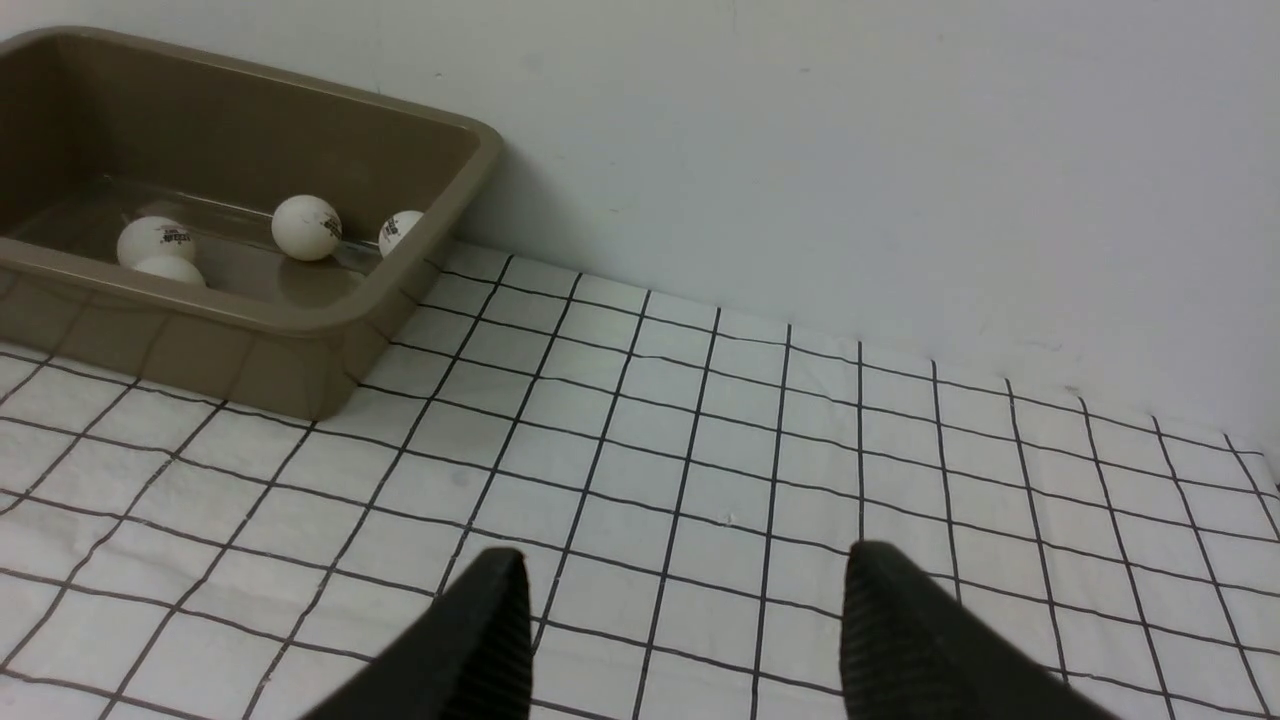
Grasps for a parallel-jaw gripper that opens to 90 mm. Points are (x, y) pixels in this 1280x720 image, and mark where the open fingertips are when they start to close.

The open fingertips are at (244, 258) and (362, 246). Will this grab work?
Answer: No

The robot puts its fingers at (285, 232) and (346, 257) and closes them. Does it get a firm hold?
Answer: No

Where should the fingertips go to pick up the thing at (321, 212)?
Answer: [[265, 241], [349, 258]]

